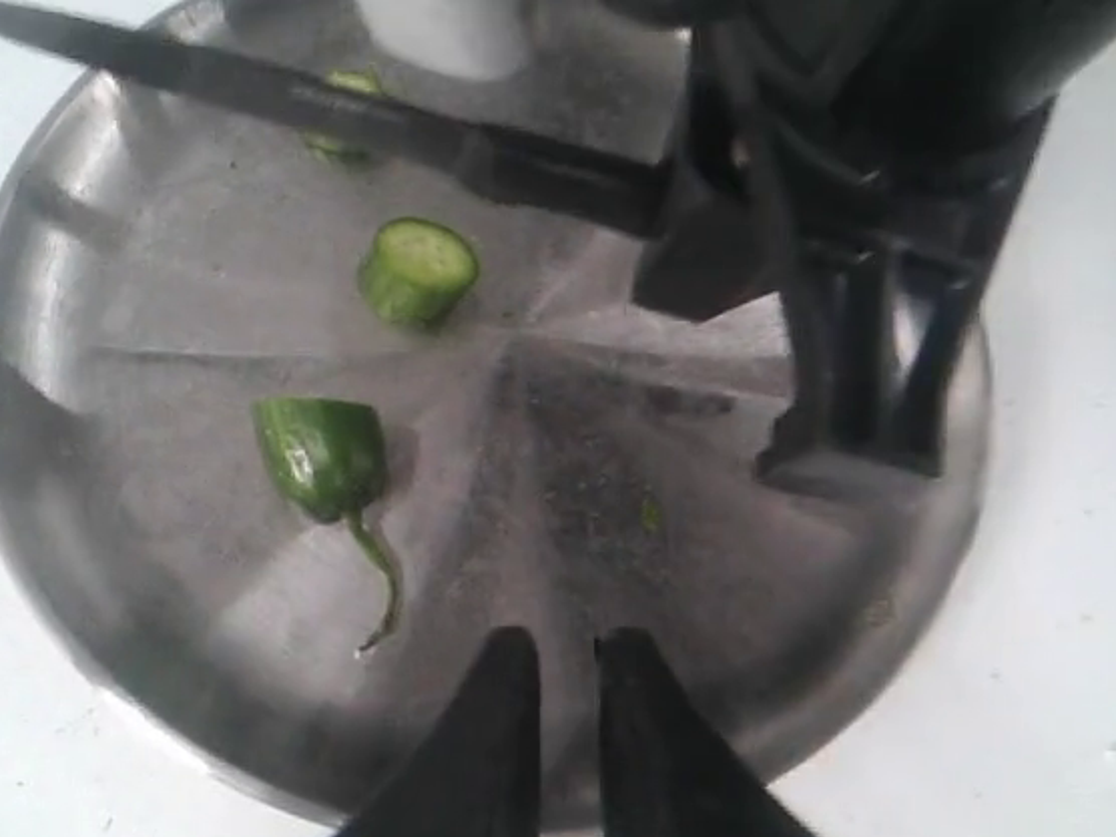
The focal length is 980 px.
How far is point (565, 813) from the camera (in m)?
0.214
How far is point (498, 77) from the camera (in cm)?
30.2
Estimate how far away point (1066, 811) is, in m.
0.236
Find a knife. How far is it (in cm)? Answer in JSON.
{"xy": [573, 181], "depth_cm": 17.5}
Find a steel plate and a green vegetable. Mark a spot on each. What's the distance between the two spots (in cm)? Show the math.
Steel plate: at (163, 282), depth ≈ 25.6 cm
Green vegetable: at (416, 271), depth ≈ 25.3 cm
Difference in the image plane ≈ 6.6 cm
Depth difference = 25.6 - 25.3 = 0.3 cm
Distance = sqrt(difference in the image plane^2 + depth difference^2) = sqrt(6.6^2 + 0.3^2) = 6.6 cm
